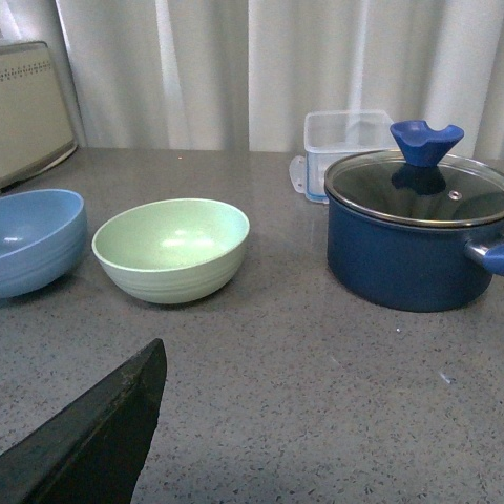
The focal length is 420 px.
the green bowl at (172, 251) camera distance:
16 inches
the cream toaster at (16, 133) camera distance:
23 inches
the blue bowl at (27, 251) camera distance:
13 inches
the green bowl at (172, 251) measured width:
5 inches
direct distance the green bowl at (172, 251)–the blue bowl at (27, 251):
5 inches
